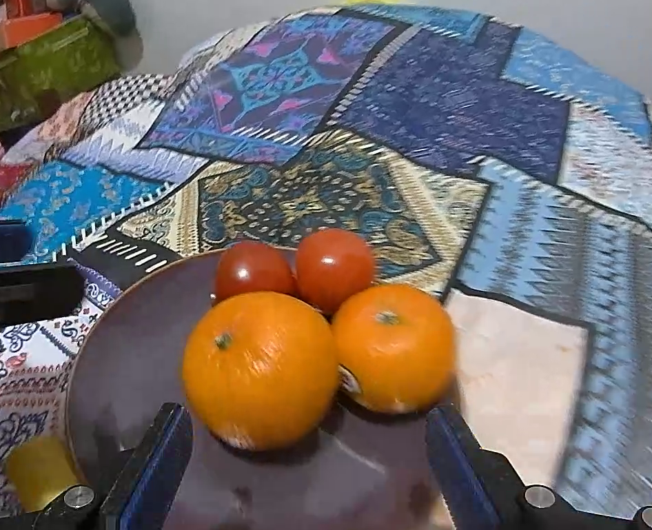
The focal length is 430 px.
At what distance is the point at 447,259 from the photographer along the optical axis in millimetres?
270

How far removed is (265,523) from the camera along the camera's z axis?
15.1cm

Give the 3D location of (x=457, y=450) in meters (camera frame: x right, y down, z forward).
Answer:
(0.030, 0.041, 0.087)

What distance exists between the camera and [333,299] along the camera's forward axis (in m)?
0.21

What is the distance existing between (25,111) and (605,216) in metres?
1.60

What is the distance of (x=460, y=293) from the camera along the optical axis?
0.823ft

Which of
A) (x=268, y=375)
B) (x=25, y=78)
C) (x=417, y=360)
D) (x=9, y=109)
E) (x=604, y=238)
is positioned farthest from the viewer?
(x=9, y=109)

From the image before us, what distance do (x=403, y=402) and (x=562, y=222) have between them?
0.21 m

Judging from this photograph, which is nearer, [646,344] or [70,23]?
[646,344]

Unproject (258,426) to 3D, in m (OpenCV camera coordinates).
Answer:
(-0.026, 0.062, 0.154)

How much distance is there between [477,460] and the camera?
0.272 feet

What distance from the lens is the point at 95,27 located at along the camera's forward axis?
1226 millimetres

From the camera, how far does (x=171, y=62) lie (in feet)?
4.64

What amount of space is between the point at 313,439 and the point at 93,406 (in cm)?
10.7

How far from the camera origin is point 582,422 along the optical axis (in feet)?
0.57

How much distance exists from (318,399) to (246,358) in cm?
3.3

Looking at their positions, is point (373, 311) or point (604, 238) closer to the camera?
point (373, 311)

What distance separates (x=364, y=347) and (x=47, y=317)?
0.419ft

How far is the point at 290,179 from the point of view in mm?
334

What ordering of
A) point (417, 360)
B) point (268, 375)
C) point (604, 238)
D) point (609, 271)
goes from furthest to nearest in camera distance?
point (604, 238) > point (609, 271) > point (417, 360) > point (268, 375)

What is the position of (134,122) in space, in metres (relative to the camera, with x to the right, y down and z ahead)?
(-0.216, -0.169, 0.436)

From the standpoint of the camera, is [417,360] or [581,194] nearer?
[417,360]

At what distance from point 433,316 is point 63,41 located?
1.56 metres
